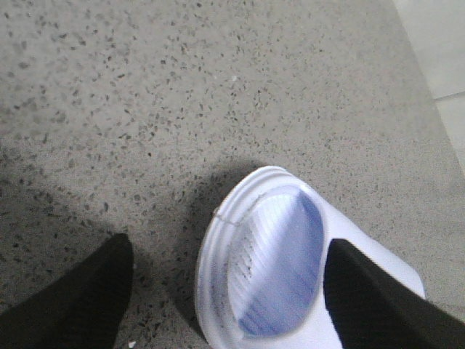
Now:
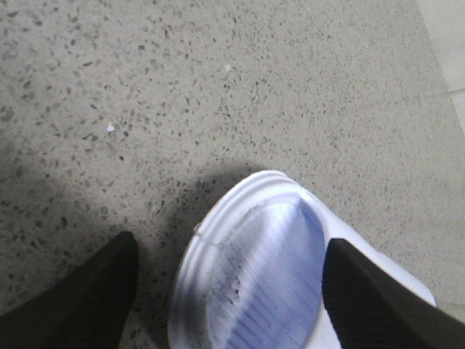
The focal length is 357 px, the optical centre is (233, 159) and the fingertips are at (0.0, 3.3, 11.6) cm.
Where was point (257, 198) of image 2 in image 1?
[265, 187]
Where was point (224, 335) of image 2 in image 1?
[240, 304]
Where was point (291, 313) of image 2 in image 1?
[294, 291]
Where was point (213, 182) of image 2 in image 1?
[224, 177]
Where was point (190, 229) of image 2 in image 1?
[208, 215]
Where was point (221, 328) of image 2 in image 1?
[238, 297]
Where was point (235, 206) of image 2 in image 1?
[246, 193]
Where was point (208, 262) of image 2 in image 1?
[228, 237]
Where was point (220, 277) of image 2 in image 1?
[236, 253]
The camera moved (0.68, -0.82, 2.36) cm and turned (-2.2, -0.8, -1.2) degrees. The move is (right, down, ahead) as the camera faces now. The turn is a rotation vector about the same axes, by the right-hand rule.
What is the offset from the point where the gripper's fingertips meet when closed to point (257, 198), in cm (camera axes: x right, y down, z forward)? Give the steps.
Match in image 1: (265, 187)
Lens distortion: small
Without the rotation = (265, 187) rotated by (2.2, 0.8, 1.2) degrees = (270, 174)
Parallax in y = 174 - 198 = -24 px
Pixels from centre = 174 - 159 = 15 px
Depth = (focal length * move down - pixels from centre * move ahead) / parallax = (357 * (-0.82) - 15 * 2.36) / (-24) = (-292.74 - 35.4) / (-24) = -328.14 / (-24) = 13.7 cm
Right of the camera = (x - centre x) * depth / focal length = (257 - 233) * 13.7 / 357 = 0.9 cm
Down from the camera = (y - centre y) * depth / focal length = (198 - 159) * 13.7 / 357 = 1.5 cm
From the fingertips = (right, down, depth) - fingertips = (0.9, 1.5, 13.7) - (0.0, 3.3, 11.6) = (0.9, -1.8, 2.1) cm
If I closed now, would that point be between the fingertips? no
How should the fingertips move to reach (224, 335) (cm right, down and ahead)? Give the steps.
Match in image 1: (240, 304)
Lens distortion: small
Without the rotation = (240, 304) rotated by (2.2, 0.8, 1.2) degrees = (242, 288)
Parallax in y = 288 - 335 = -47 px
Pixels from centre = 288 - 159 = 129 px
Depth = (focal length * move down - pixels from centre * move ahead) / parallax = (357 * (-0.82) - 129 * 2.36) / (-47) = (-292.74 - 304.44) / (-47) = -597.18 / (-47) = 12.7 cm
Right of the camera = (x - centre x) * depth / focal length = (224 - 233) * 12.7 / 357 = -0.3 cm
Down from the camera = (y - centre y) * depth / focal length = (335 - 159) * 12.7 / 357 = 6.3 cm
From the fingertips = (right, down, depth) - fingertips = (-0.3, 6.3, 12.7) - (0.0, 3.3, 11.6) = (-0.3, 3.0, 1.1) cm
If I closed now, would that point be between the fingertips? no
